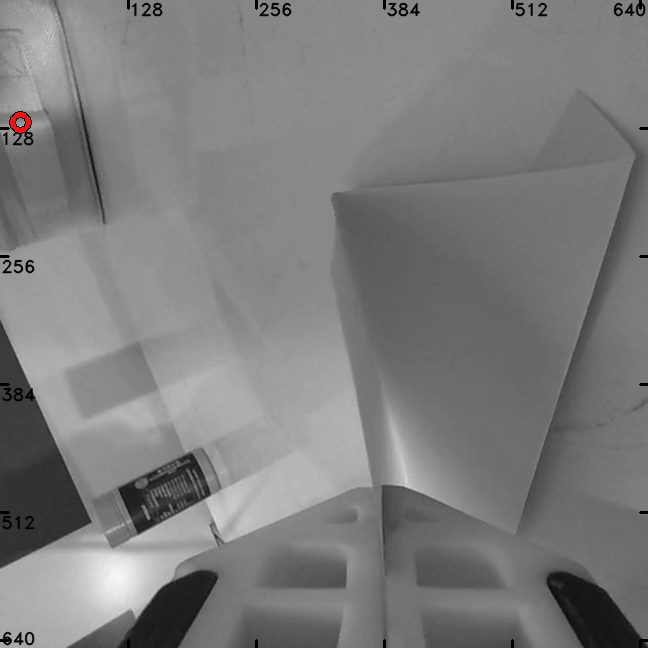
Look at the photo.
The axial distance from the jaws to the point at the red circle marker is 14 in.
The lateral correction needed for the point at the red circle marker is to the left.
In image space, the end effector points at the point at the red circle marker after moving up.
